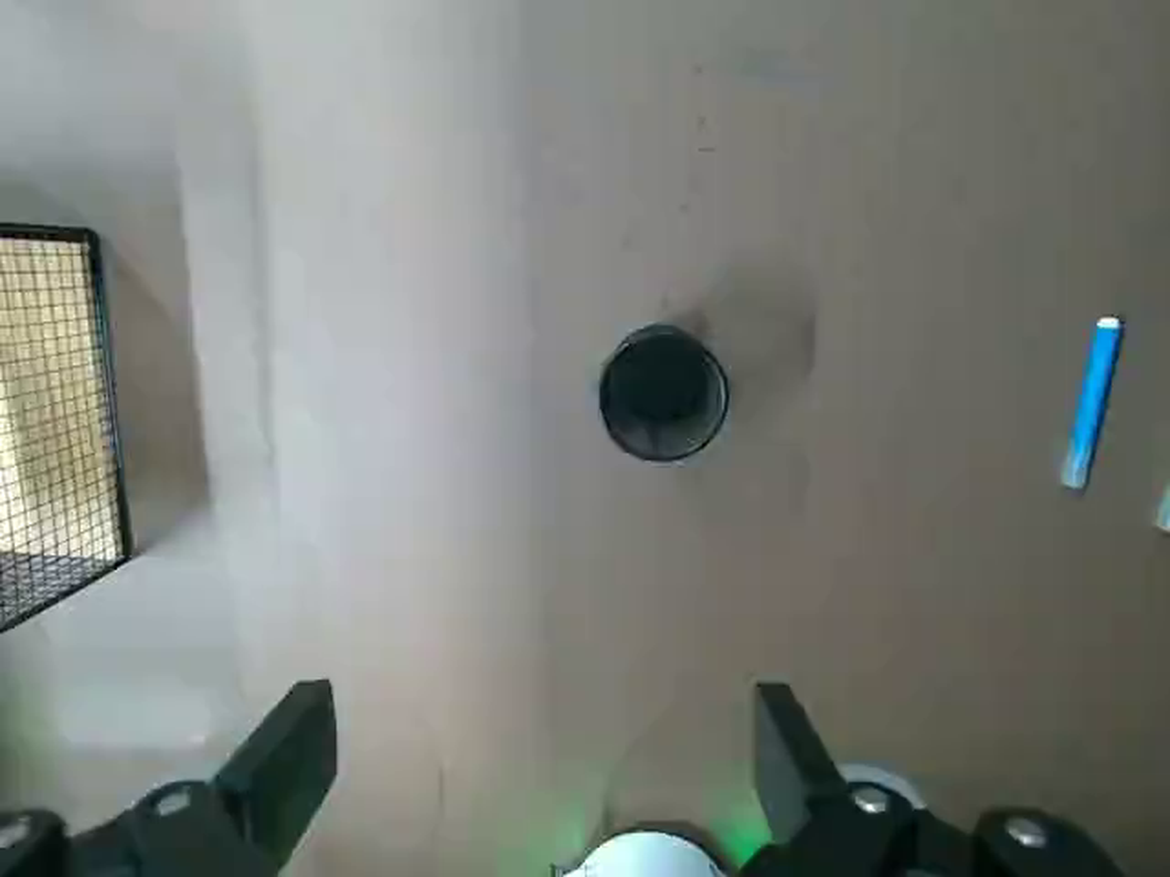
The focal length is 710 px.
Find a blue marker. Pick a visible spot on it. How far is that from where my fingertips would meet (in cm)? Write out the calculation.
Where the fingertips would meet: at (548, 689), depth: about 15.6 cm
Blue marker: at (1106, 338), depth: about 54.1 cm
Ahead = object depth - fingertip depth = 54.1 - 15.6 = 38.5 cm
Right of the fingertips: about 40.9 cm
Down from the fingertips: about -13.4 cm
Straight-line distance = sqrt(ahead^2 + right^2 + down^2) = sqrt(38.5^2 + 40.9^2 + (-13.4)^2) = 57.7 cm
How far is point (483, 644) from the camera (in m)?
0.651
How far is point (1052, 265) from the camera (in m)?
0.532
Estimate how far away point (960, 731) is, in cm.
63.5
